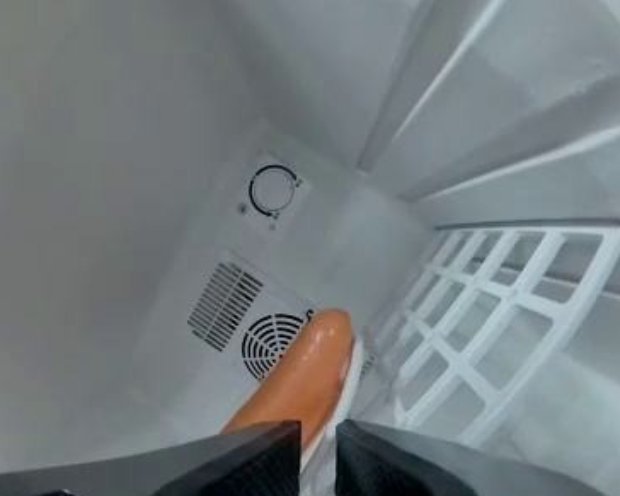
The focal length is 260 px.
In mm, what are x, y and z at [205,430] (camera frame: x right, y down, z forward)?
(-133, 219, 255)

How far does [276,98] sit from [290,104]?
0.037 ft

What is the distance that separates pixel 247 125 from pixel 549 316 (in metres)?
0.226

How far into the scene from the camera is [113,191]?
0.126m

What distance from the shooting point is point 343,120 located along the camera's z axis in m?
0.148

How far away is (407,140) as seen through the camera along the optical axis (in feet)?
0.396

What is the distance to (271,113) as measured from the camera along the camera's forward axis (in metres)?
0.210

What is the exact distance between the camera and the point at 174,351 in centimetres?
25.1

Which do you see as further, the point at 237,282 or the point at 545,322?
the point at 237,282

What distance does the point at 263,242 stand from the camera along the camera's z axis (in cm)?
23.7

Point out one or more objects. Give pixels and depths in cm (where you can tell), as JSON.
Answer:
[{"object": "sausage", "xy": [298, 374]}, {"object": "plate", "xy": [344, 399]}, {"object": "wire shelf", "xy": [494, 305]}, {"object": "fan vent", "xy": [264, 340], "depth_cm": 23.7}]

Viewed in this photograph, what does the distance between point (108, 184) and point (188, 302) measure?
0.157 meters

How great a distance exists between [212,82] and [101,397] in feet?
1.013

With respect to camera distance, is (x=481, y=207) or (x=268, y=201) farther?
(x=268, y=201)

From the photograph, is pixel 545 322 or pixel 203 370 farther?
pixel 203 370

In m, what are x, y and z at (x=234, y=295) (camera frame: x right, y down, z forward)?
(-0.074, 0.045, 0.242)

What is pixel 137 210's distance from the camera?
0.502 feet

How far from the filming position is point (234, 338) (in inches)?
9.64
